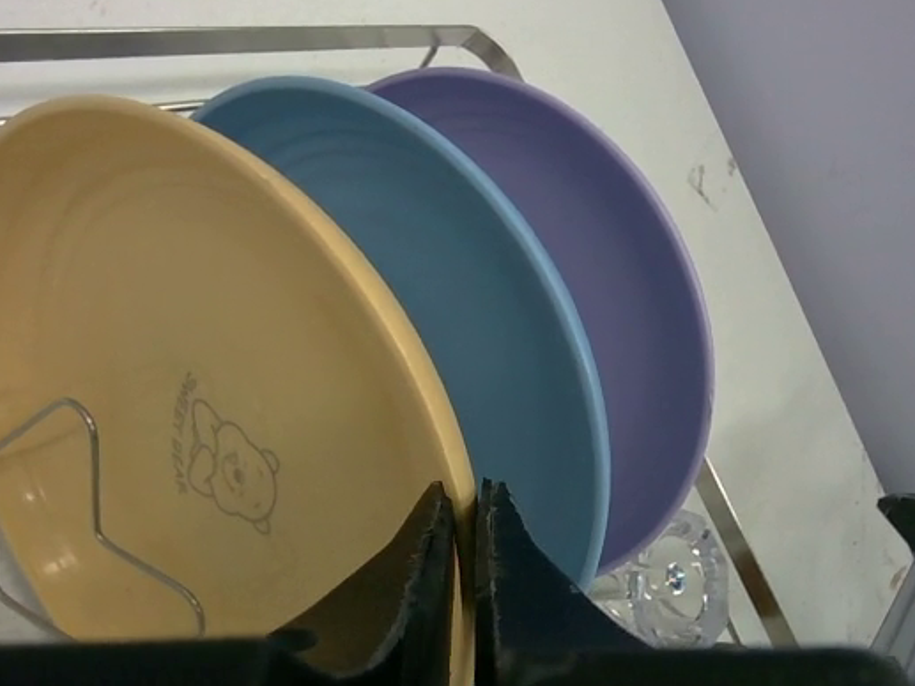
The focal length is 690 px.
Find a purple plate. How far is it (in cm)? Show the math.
Pixel: (609, 237)
Edges: (483, 73), (686, 496)
Size in pixels = sqrt((686 - 483)**2 + (496 - 73)**2) = 469 px
Actual size ~ 15.0 cm
Depth = focal length * actual size / size in pixels = 690 * 15.0 / 469 = 22.1 cm
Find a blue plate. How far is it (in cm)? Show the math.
Pixel: (461, 259)
Edges: (287, 78), (610, 485)
Size in pixels = sqrt((610 - 287)**2 + (485 - 78)**2) = 520 px
Actual size ~ 13.8 cm
Depth = focal length * actual size / size in pixels = 690 * 13.8 / 520 = 18.3 cm
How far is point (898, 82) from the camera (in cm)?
64.7
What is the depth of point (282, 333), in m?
0.165
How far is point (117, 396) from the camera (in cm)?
19.9
